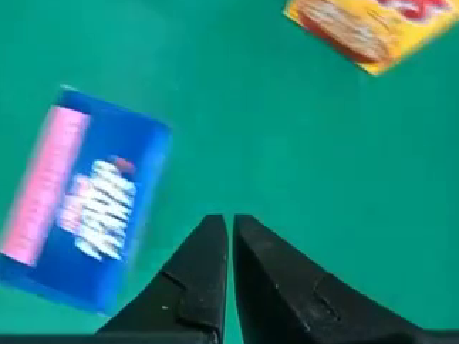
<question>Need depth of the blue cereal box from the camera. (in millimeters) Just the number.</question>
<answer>156</answer>
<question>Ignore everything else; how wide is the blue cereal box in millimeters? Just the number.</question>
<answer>43</answer>
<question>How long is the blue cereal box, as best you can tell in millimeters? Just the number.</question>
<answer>68</answer>
